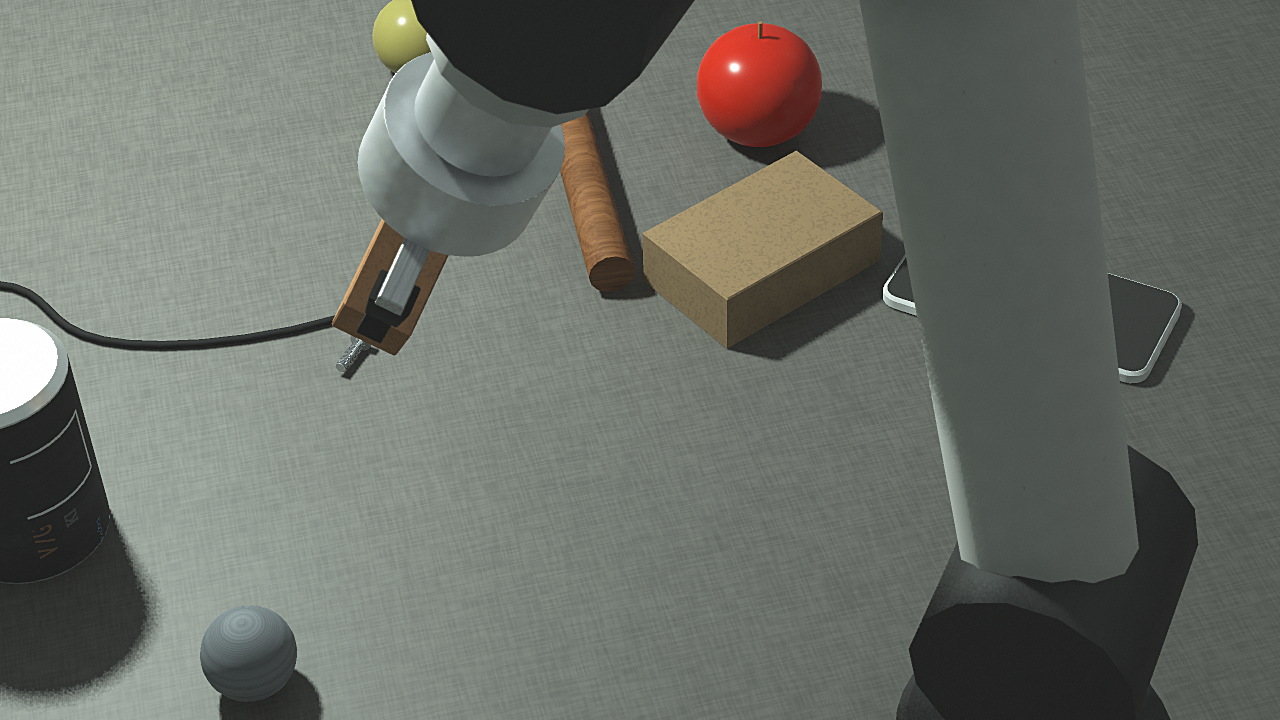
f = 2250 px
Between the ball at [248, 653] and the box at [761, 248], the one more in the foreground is the ball.
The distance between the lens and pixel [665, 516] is 1090 mm.
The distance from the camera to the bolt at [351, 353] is 1168 mm.
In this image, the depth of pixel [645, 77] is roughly 1348 mm.
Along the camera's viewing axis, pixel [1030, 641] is 840 mm out.
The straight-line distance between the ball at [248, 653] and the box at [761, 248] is 356 mm.
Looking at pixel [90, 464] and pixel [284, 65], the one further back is pixel [284, 65].
